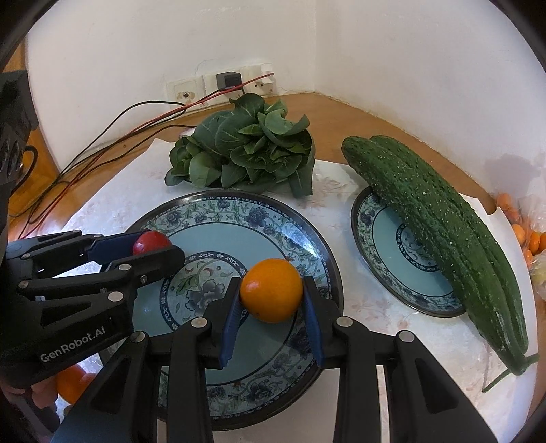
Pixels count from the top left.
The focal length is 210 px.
To put the smaller plate at column 399, row 260 dead centre, is aiming the camera a bit more to the right the correct fix?
a) yes b) no
Answer: a
Which side of the smaller plate at column 399, row 260 do I nudge, right or left, so it ends up farther from the middle of the image?
a) left b) right
Answer: a
